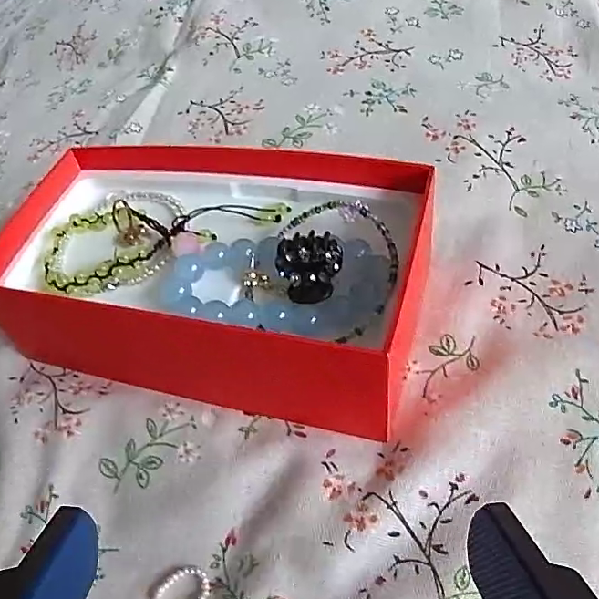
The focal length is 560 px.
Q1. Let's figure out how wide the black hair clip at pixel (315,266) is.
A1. Approx. 2.3 centimetres.

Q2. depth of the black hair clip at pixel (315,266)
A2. Approx. 19.3 centimetres.

